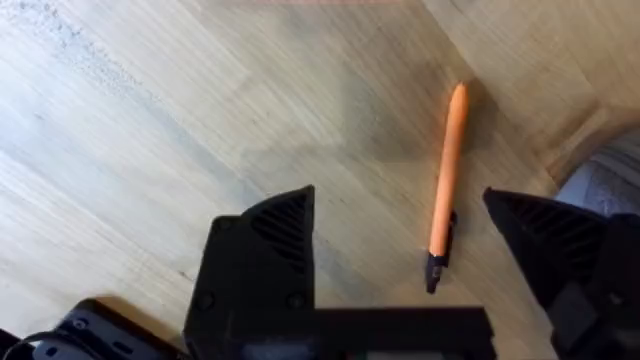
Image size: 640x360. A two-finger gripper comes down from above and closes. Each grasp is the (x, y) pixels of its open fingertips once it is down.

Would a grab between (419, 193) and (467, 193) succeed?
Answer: Yes

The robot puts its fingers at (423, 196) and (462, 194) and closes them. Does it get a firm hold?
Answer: Yes

